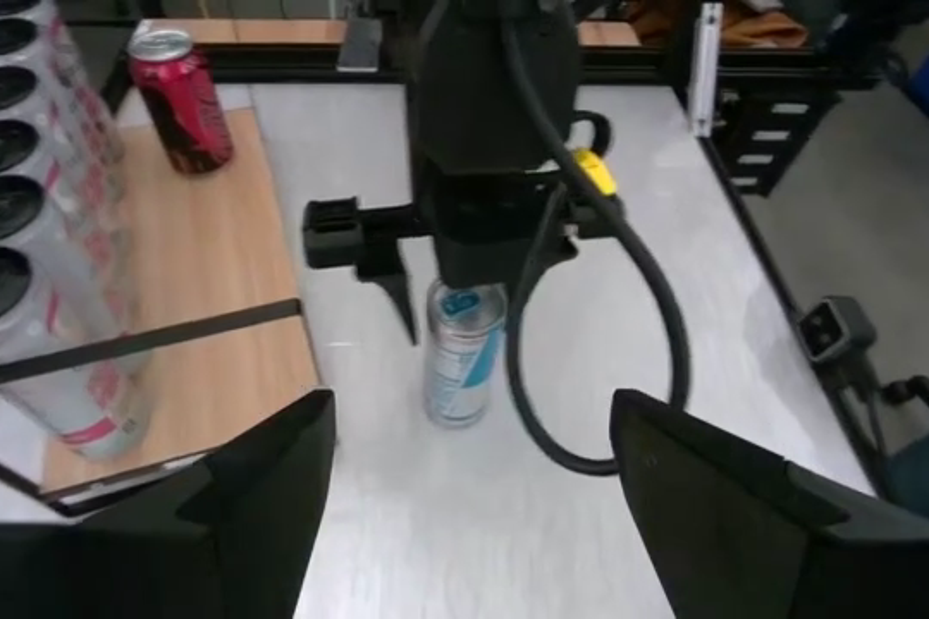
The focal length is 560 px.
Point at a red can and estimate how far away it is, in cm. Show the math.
Pixel: (169, 74)
Edges: (150, 114), (211, 86)
Size in pixels = sqrt((211 - 150)^2 + (114 - 86)^2) = 67 px
True size: about 6.0 cm
Depth = focal length * true size / size in pixels = 560 * 6.0 / 67 = 50.1 cm
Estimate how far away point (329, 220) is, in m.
0.302
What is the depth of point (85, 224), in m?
0.385
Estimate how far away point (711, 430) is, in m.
0.085
